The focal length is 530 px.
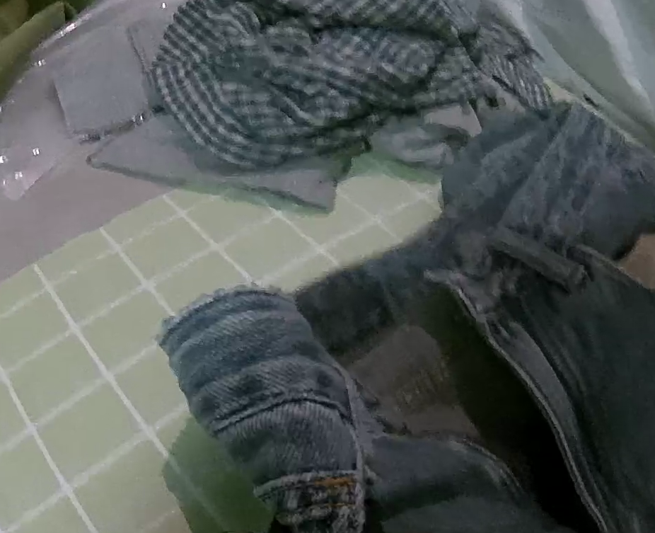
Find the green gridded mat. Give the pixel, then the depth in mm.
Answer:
(65, 363), 241 mm

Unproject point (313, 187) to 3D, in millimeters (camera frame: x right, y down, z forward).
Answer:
(-9, -51, 336)

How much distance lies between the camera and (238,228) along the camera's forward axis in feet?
1.047

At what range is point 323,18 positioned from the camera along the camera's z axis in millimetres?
337

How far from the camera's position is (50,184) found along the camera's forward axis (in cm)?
33.6

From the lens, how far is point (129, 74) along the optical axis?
0.406 metres

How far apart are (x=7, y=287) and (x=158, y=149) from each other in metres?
0.144

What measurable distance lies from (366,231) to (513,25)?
1.388ft

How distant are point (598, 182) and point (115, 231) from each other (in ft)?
0.913

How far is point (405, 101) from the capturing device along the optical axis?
356 millimetres

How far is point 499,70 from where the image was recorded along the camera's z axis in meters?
0.480

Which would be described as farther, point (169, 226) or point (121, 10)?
point (121, 10)

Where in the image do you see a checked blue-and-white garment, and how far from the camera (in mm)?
(320,30), 349 mm

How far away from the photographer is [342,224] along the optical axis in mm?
331

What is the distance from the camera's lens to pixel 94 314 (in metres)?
0.263

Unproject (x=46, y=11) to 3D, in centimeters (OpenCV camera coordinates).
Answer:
(-25.7, -25.7, 40.5)

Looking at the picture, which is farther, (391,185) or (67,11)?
(67,11)

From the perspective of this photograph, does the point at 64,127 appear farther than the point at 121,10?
No

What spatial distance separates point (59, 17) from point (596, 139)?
0.460 metres
